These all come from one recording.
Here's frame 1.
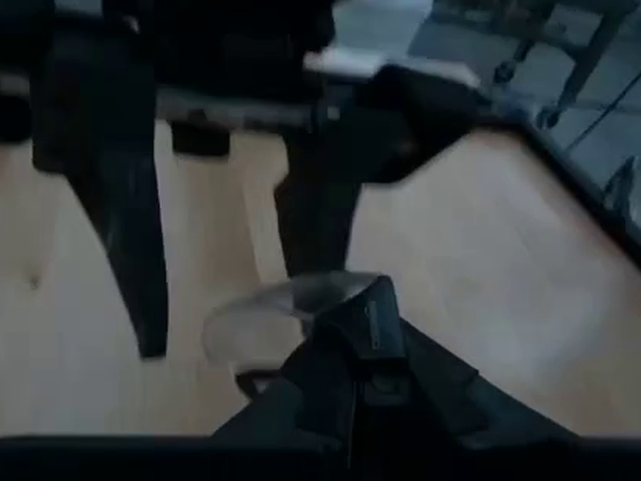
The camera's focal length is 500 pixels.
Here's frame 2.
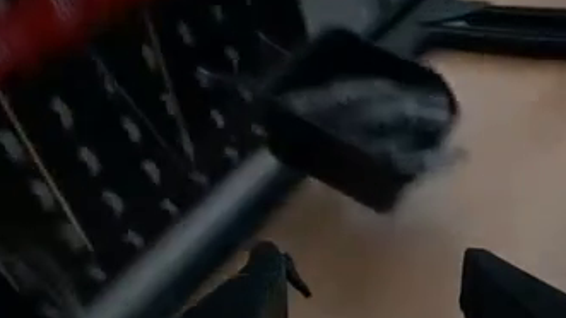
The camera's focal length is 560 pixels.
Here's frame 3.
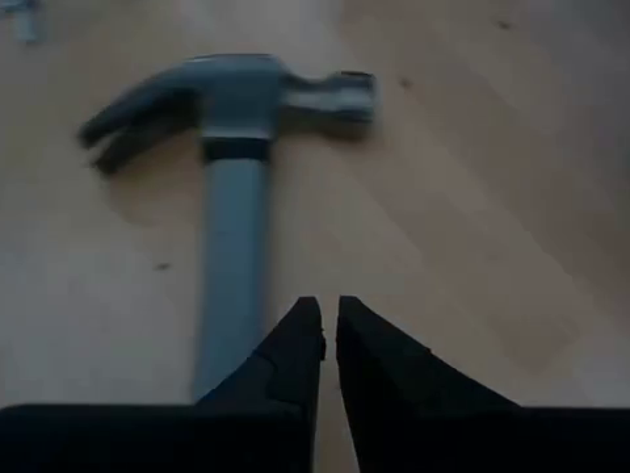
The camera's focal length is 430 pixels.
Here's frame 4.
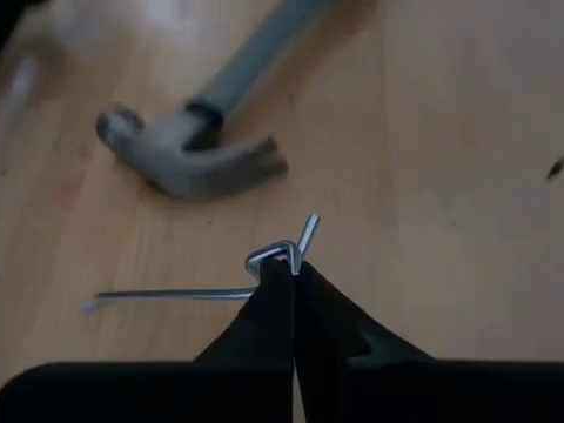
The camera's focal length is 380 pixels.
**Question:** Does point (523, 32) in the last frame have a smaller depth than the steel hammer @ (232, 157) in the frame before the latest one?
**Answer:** no

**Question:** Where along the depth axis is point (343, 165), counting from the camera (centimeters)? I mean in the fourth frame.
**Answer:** 17.5 centimeters

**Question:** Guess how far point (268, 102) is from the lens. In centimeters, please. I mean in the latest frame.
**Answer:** 20.8 centimeters

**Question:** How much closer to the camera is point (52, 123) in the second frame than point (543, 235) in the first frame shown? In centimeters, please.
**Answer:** 16.0 centimeters

